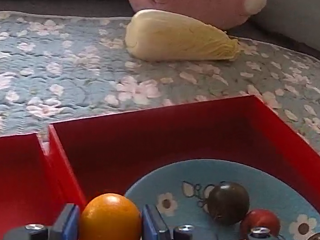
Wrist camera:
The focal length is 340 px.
the napa cabbage located at [178, 37] to the orange fruit located at [110, 233] straight line ... 0.432 metres.
the napa cabbage located at [178, 37] grip opening ... 0.074 metres.
which nearer the napa cabbage located at [178, 37] vs the orange fruit located at [110, 233] ... The orange fruit.
